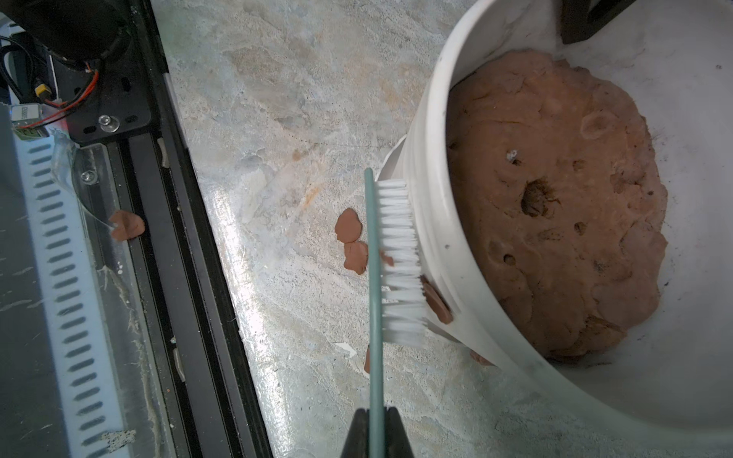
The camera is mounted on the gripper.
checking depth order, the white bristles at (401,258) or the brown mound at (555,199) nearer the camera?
the white bristles
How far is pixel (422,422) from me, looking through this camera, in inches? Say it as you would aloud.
ten inches
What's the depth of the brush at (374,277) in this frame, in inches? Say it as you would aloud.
four inches
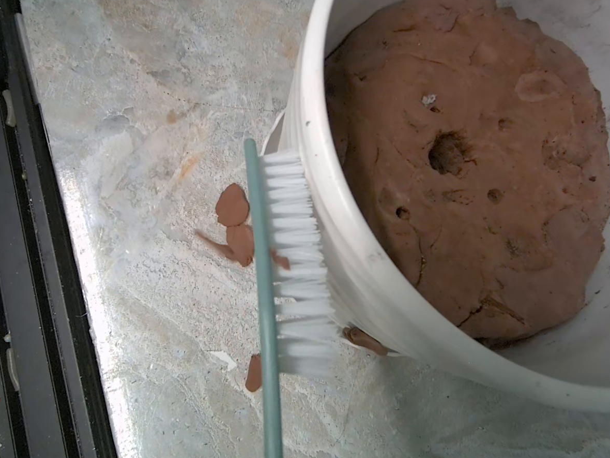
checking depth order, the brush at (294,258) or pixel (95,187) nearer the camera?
the brush at (294,258)
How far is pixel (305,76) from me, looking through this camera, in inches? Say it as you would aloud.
four inches
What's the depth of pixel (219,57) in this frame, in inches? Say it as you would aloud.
eleven inches
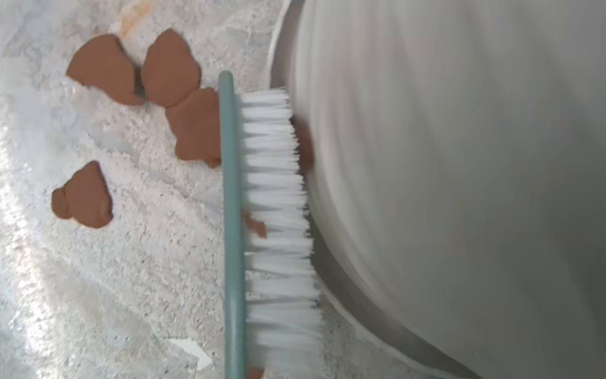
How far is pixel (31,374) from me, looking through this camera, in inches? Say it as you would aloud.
seven inches
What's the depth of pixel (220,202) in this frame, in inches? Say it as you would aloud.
eight inches
